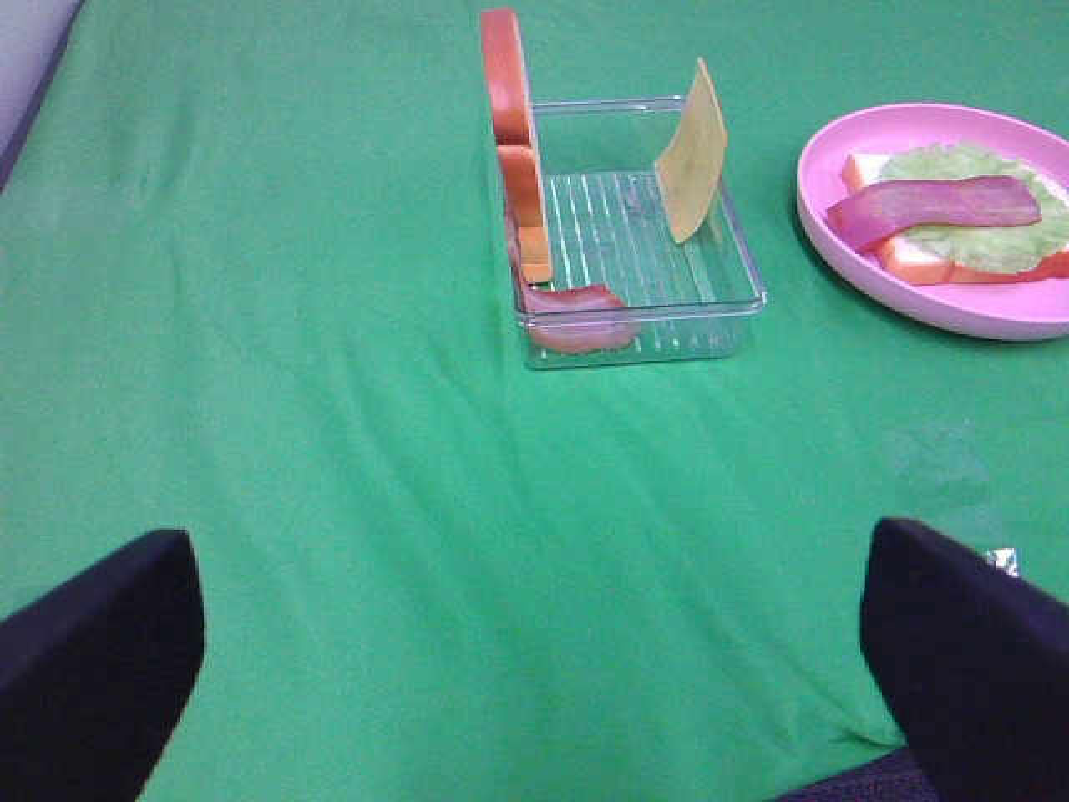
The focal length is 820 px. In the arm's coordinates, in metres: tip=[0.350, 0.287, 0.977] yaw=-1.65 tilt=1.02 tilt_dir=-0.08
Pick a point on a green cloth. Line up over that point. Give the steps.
Green cloth: at (498, 580)
Where the gripper would land: below the image
Offset right in the image ≈ -0.008 m
Offset up in the image ≈ 0.106 m
Image right, in the arm's axes = (cos(yaw), sin(yaw)) = (cos(-1.65), sin(-1.65)) = (-0.079, -0.997)
Image up, in the arm's axes = (-sin(yaw), cos(yaw)) = (0.997, -0.079)
Move = offset right × image right + offset up × image up = -0.008 × (-0.079, -0.997) + 0.106 × (0.997, -0.079) = (0.106, 0.000) m
Goal = tip + move = (0.350, 0.287) + (0.106, 0.000) = (0.456, 0.287) m
Distance to move = √(0.106² + 0.000²) = 0.106 m
Lined up before moving (within 0.02 m)? 0.106 ≥ 0.02, so no
